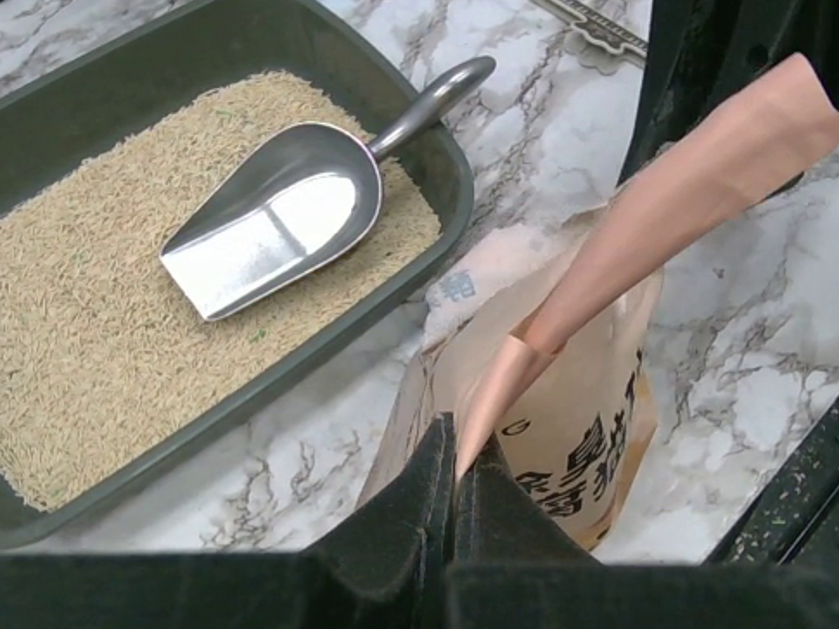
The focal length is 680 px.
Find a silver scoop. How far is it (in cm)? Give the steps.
Position in the image: (300, 201)
Opposite edges: (287, 128), (377, 217)
Span in the image = √((377 − 287)² + (217 − 128)²) = 127 px
Physical span ≈ 7.5 cm
Distance = focal length × physical span / span in the image = 680 × 7.5 / 127 = 40.2 cm
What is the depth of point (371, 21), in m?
0.526
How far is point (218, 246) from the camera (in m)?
0.407
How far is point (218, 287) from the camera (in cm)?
40.4
